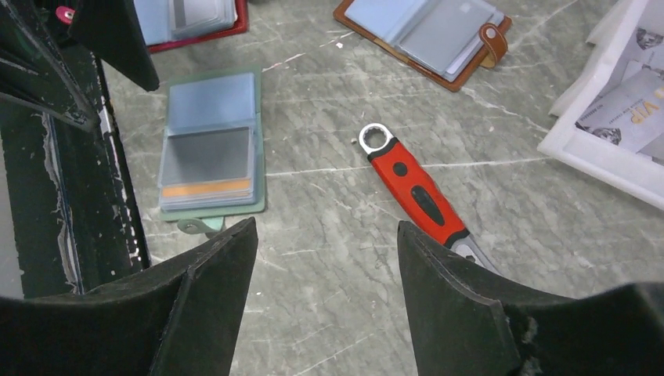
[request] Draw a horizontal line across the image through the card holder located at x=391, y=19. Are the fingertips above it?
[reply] No.
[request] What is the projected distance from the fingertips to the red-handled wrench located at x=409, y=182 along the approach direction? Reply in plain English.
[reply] Looking down the gripper's axis, the fingertips are behind the red-handled wrench located at x=409, y=182 by 11.5 centimetres.
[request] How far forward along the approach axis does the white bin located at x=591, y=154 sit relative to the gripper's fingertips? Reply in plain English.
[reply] Only counting the approach direction, the white bin is forward of the fingertip plane by 11.1 centimetres.
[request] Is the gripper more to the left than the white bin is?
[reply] Yes
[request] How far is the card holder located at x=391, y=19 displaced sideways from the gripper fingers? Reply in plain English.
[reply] The lateral offset of the card holder located at x=391, y=19 from the gripper fingertips is 6.0 centimetres right.
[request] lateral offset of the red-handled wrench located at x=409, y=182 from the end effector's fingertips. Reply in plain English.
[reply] Relative to the jaws, the side-to-side position of the red-handled wrench located at x=409, y=182 is 6.8 centimetres right.
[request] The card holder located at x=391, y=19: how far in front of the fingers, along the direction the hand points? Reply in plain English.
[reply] In the pointing direction, the distance still to close between the jaws and the card holder located at x=391, y=19 is 28.0 centimetres.
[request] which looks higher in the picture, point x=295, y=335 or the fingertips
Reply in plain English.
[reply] In the picture, the fingertips appear higher than point x=295, y=335.
